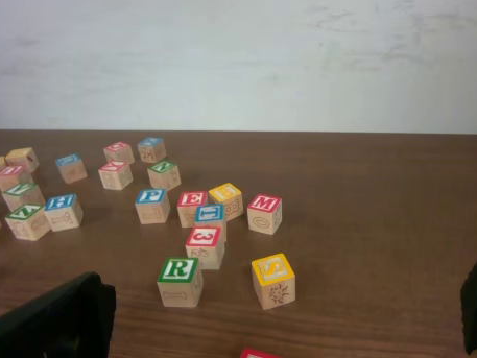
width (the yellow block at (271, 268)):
3 centimeters
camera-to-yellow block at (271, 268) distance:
29 centimeters
